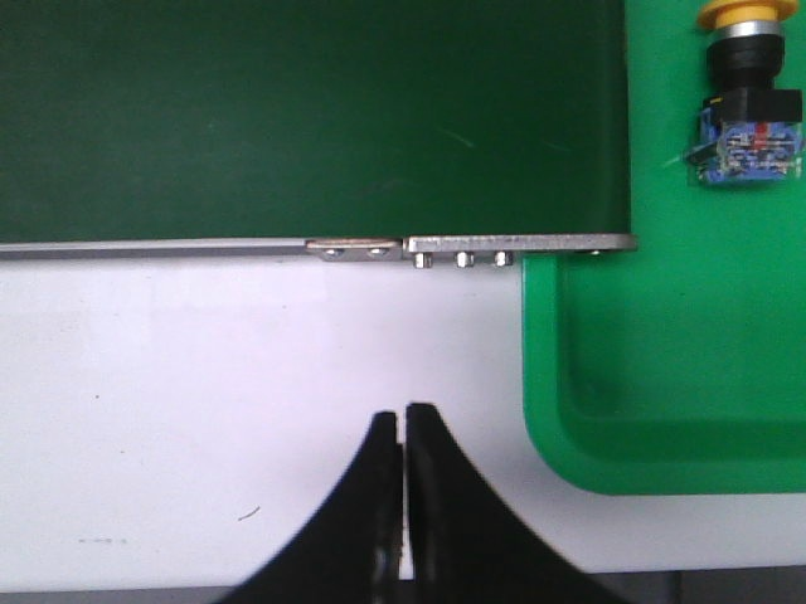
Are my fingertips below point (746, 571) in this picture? No
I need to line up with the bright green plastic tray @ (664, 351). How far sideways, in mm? Right: 119 mm
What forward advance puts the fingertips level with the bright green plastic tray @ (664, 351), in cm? 15 cm
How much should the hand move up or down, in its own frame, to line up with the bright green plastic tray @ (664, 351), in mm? Down: 55 mm
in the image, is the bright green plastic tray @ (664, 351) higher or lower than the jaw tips Higher
